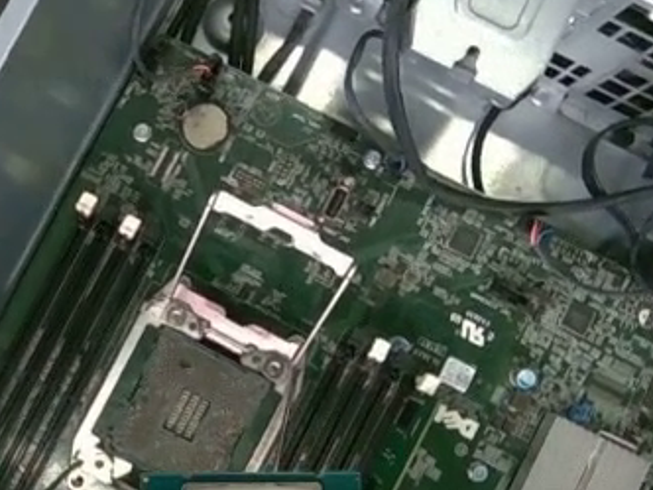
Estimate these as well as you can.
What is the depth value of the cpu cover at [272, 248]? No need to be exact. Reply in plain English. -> That's 34 centimeters.
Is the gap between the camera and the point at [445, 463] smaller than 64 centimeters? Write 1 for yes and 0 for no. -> 1
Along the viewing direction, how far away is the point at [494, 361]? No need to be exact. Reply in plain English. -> Close to 35 centimeters.
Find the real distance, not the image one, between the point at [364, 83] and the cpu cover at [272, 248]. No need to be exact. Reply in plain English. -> 9 centimeters or so.
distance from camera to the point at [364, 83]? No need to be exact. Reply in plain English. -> I'd estimate 37 centimeters.
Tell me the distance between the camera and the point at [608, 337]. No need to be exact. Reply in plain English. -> Depth: 35 centimeters.
